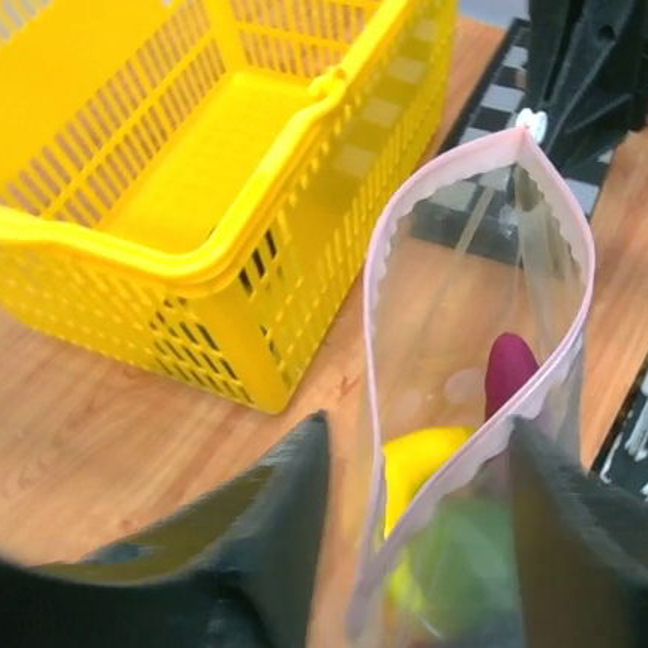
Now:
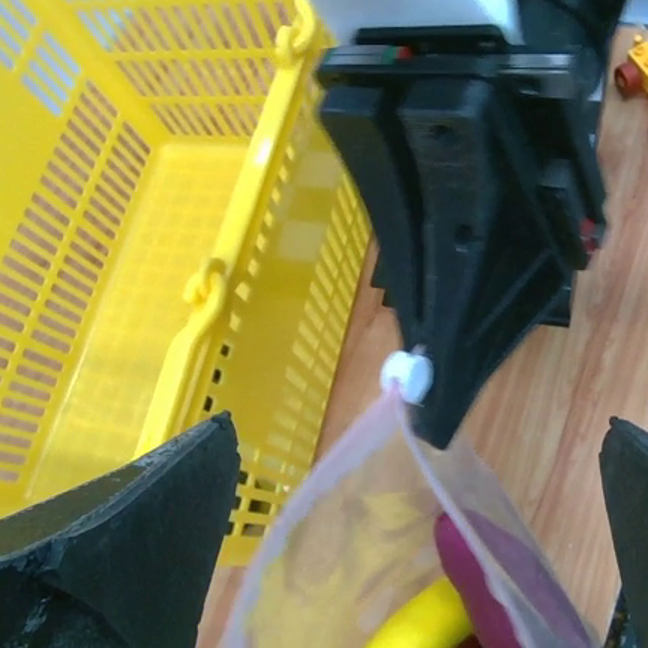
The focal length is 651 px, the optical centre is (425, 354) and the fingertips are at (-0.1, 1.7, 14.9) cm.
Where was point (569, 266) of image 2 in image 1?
[633, 116]
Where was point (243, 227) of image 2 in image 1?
[361, 63]
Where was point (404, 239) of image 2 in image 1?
[556, 35]
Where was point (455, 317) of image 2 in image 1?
[575, 97]
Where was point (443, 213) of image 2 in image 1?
[594, 15]
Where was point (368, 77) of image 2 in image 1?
out of view
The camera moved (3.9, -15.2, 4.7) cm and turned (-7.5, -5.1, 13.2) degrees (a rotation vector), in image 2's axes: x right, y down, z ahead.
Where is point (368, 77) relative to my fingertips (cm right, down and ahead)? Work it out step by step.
Match in image 1: out of view, so can't triangulate
Depth ≈ 17.8 cm
Right of the camera = (x - centre x) * depth / focal length = (368 - 425) * 17.8 / 651 = -1.6 cm
Down from the camera = (y - centre y) * depth / focal length = (77 - 354) * 17.8 / 651 = -7.6 cm
From the fingertips = (right, down, depth) - fingertips = (-1.6, -7.6, 17.8) - (-0.1, 1.7, 14.9) = (-1.5, -9.3, 2.9) cm
If I closed now, would that point be between the fingertips? no
